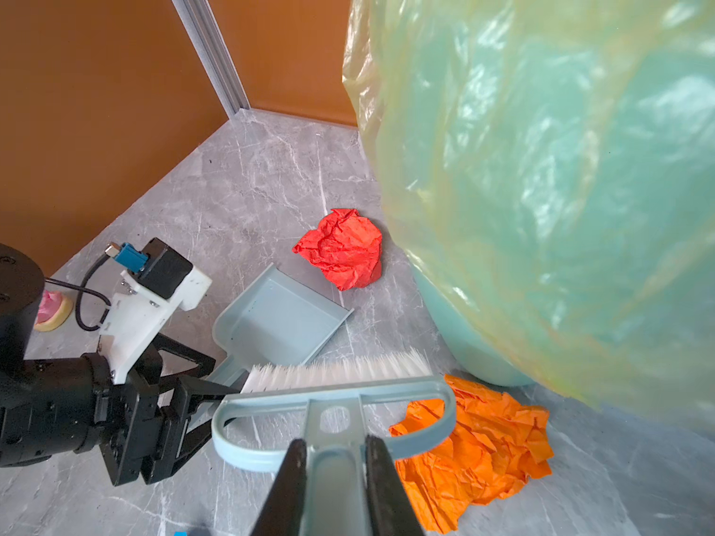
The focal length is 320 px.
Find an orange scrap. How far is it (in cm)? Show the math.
Position in the image: (496, 450)
Edges: (438, 531), (513, 398)
Size in the image = sqrt((513 - 438)^2 + (531 - 398)^2) = 153 px
True size: about 10.8 cm
Distance = focal length * true size / size in the image = 320 * 10.8 / 153 = 22.6 cm
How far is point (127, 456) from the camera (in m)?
0.21
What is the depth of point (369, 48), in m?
0.18
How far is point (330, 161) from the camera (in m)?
0.52
